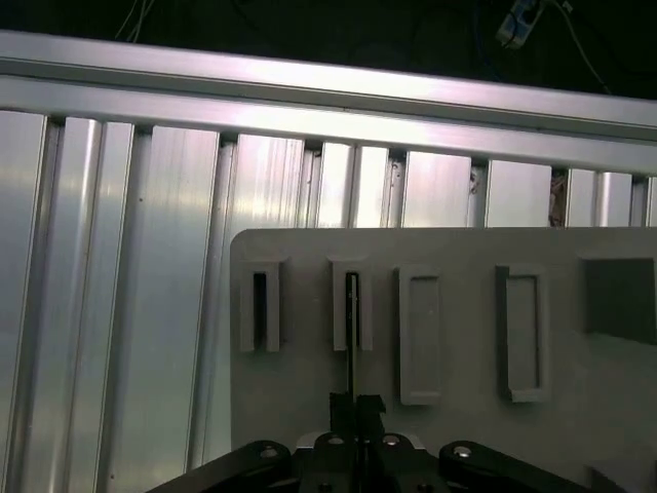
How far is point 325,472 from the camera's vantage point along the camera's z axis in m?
0.094

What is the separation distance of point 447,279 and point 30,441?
0.202 meters

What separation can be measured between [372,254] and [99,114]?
0.465 ft

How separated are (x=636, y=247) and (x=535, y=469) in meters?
0.144

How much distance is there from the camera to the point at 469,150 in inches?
7.60

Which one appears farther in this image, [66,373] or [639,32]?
[639,32]

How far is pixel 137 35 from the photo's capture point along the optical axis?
3.334ft

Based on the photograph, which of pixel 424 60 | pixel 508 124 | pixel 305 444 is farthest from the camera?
pixel 424 60

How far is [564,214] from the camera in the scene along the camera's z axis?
19.5cm

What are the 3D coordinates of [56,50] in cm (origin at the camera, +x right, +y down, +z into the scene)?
(-12.5, -9.3, 18.6)

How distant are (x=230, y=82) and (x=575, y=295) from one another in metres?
0.187

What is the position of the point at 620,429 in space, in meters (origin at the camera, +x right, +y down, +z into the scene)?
(0.136, 0.082, 0.186)

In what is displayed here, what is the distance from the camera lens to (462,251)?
0.184m

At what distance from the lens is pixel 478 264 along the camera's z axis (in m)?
0.184

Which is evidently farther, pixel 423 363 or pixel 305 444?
pixel 423 363

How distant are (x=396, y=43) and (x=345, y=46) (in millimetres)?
131

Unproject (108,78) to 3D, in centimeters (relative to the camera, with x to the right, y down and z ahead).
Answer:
(-10.2, -8.2, 18.9)

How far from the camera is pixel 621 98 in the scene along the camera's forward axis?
0.197m

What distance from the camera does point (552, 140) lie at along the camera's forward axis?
19.5 cm

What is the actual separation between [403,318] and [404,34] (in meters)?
1.048

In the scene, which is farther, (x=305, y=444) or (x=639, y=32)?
(x=639, y=32)

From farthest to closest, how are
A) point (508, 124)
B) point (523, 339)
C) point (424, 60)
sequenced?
point (424, 60) → point (508, 124) → point (523, 339)

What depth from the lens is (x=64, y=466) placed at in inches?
7.20
